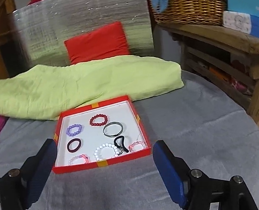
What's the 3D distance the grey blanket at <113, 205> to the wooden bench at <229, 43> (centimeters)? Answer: It's about 58cm.
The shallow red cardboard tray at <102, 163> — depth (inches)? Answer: Looks like 15in.
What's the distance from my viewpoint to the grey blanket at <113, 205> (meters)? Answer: Looks like 0.29m.
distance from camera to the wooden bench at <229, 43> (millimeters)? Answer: Maybe 434mm.
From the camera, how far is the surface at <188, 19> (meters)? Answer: Roughly 0.64m from the viewpoint.
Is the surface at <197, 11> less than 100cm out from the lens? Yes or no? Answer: Yes.
